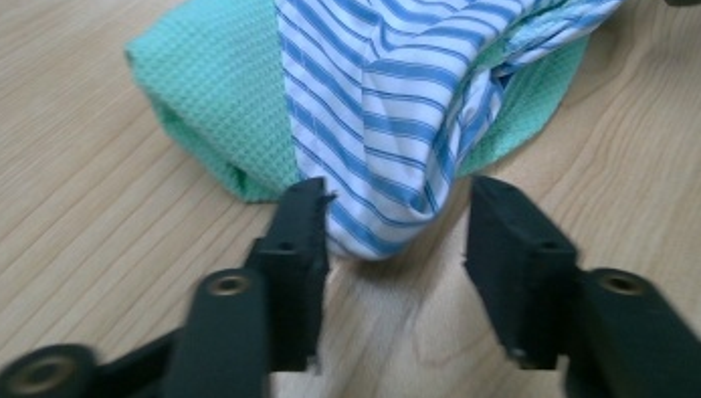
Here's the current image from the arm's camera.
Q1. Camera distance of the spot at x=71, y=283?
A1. It's 13.6 centimetres away.

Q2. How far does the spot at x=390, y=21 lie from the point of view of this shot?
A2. It's roughly 14.4 centimetres from the lens.

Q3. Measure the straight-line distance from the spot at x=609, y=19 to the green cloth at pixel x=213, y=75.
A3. Straight line: 14.9 centimetres.

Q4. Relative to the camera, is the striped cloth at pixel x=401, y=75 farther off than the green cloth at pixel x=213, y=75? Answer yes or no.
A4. No

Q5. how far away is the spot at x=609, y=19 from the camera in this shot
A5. About 16.6 centimetres from the camera.

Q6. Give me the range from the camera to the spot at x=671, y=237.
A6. Somewhere near 12.5 centimetres.

